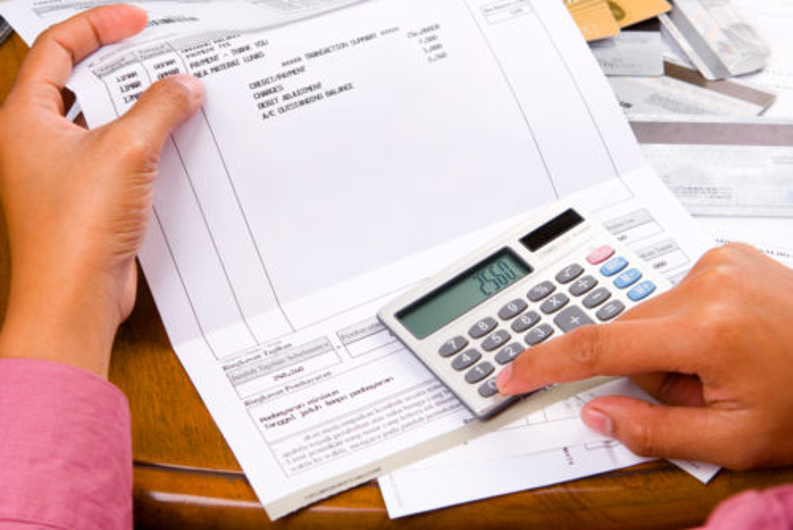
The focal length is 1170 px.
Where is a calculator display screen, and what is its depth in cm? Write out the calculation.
Position in the image: (463, 294)
Opposite edges: (406, 327), (521, 259)
Size in pixels = √((521 − 406)² + (327 − 259)²) = 134 px
Actual size ≈ 5.9 cm
Depth = focal length × actual size ÷ size in pixels = 1170 × 5.9 ÷ 134 = 51.5 cm
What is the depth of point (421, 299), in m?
0.52
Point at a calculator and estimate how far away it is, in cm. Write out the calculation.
Position in the image: (517, 299)
Opposite edges: (413, 349), (625, 248)
Size in pixels = √((625 − 413)² + (349 − 248)²) = 235 px
Actual size ≈ 10.4 cm
Depth = focal length × actual size ÷ size in pixels = 1170 × 10.4 ÷ 235 = 51.8 cm
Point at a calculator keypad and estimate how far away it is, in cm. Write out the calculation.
Position in the image: (546, 313)
Opposite edges: (452, 367), (633, 267)
Size in pixels = √((633 − 452)² + (367 − 267)²) = 207 px
Actual size ≈ 9.0 cm
Depth = focal length × actual size ÷ size in pixels = 1170 × 9.0 ÷ 207 = 50.9 cm
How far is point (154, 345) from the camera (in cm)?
52.1
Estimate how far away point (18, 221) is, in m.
0.51
